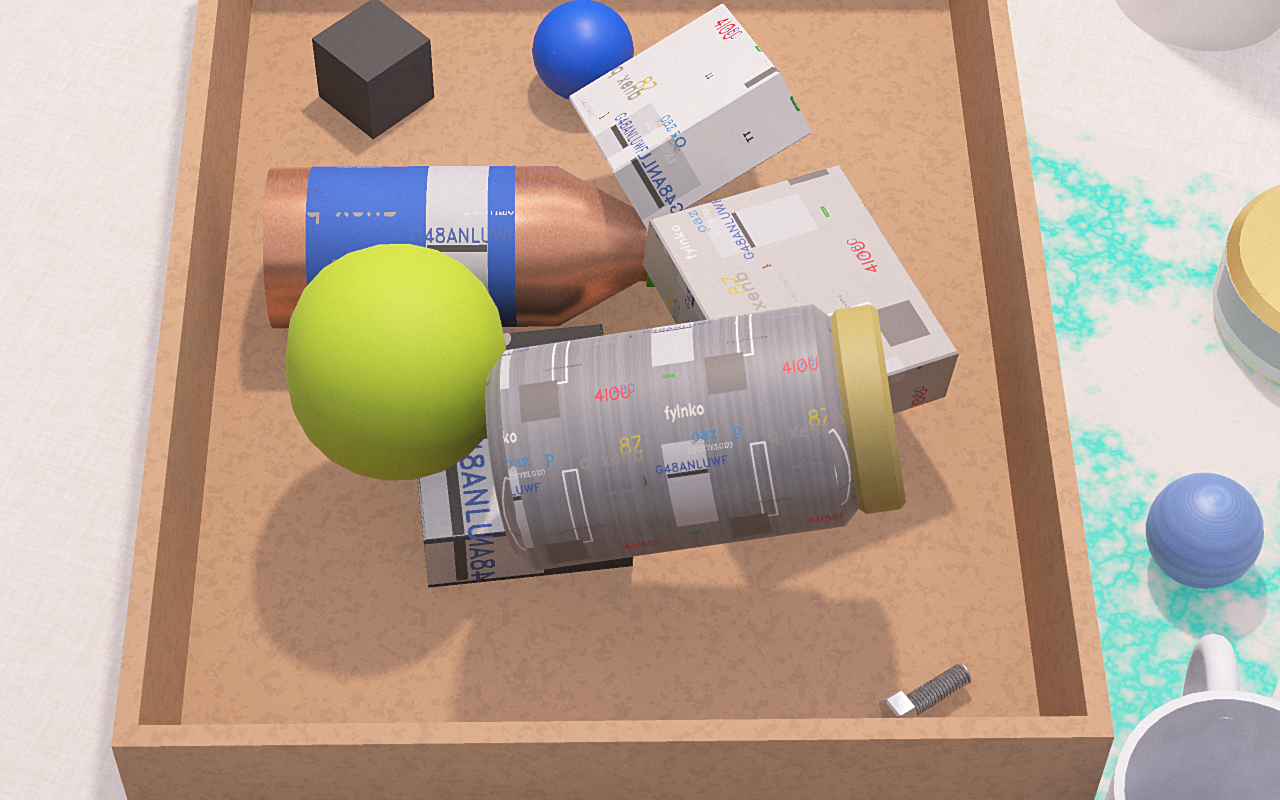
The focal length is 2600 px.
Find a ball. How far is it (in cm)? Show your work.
Location: (579, 45)
Edges: (537, 70), (619, 16)
Apparent span = √((619 − 537)² + (70 − 16)²) = 98 px
Physical span ≈ 3.8 cm
Depth = focal length × physical span / apparent span = 2600 × 3.8 / 98 = 100.8 cm
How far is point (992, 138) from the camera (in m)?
0.957
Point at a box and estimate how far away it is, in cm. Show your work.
Location: (690, 115)
Edges: (608, 163), (772, 65)
Apparent span = √((772 − 608)² + (163 − 65)²) = 191 px
Physical span ≈ 6.7 cm
Depth = focal length × physical span / apparent span = 2600 × 6.7 / 191 = 91.2 cm
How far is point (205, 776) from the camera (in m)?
0.789
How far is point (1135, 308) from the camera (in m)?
0.975
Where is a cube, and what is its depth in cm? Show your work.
Location: (373, 67)
Edges: (341, 19), (407, 115)
Apparent span = √((407 − 341)² + (115 − 19)²) = 116 px
Physical span ≈ 4.5 cm
Depth = focal length × physical span / apparent span = 2600 × 4.5 / 116 = 100.9 cm
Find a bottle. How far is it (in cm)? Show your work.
Location: (463, 213)
Edges: (263, 247), (645, 245)
Apparent span = √((645 − 263)² + (247 − 245)²) = 382 px
Physical span ≈ 13.6 cm
Depth = focal length × physical span / apparent span = 2600 × 13.6 / 382 = 92.6 cm
